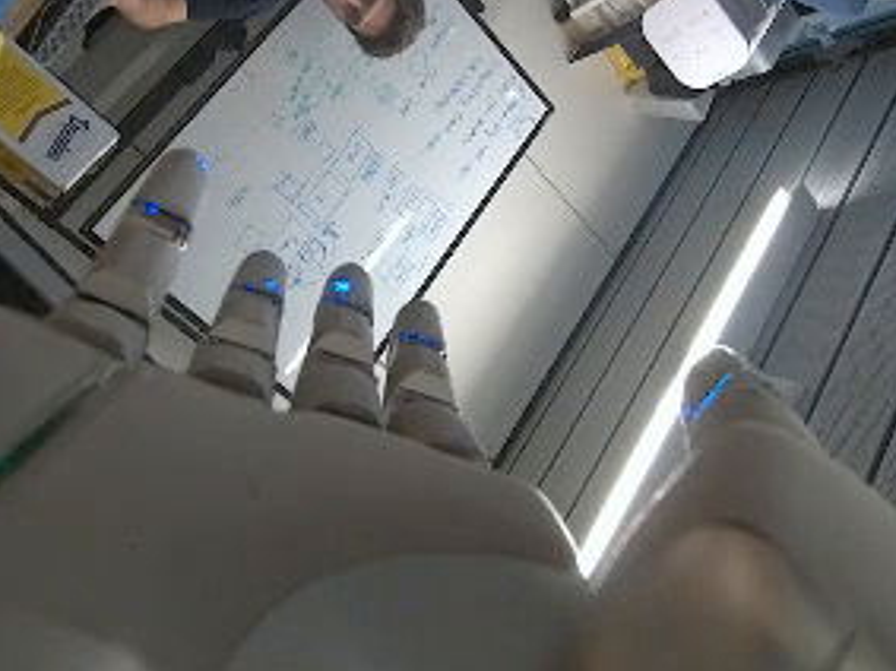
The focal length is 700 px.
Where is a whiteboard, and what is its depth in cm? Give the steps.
Pixel: (362, 150)
Opposite edges: (238, 70), (446, 256)
Span in the image = sqrt((446 - 238)**2 + (256 - 70)**2) = 279 px
Actual span ~ 73.4 cm
Distance from the camera = focal length * actual span / span in the image = 700 * 73.4 / 279 = 184.2 cm
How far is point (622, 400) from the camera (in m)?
2.143
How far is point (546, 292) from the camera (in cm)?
248.6
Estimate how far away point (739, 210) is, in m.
2.293
